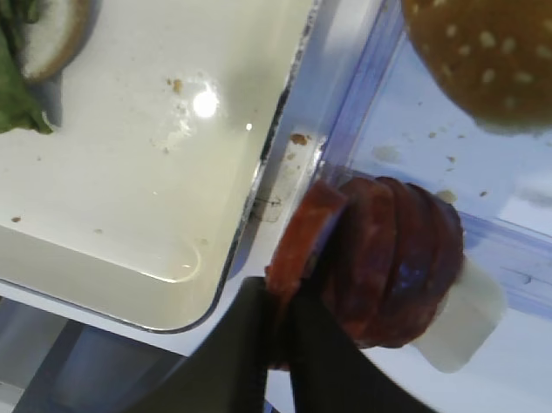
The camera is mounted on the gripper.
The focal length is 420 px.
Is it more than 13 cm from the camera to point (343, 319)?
No

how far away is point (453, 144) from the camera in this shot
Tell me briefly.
Depth: 16.8 cm.

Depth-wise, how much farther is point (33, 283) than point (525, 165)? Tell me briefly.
2.7 cm, approximately.

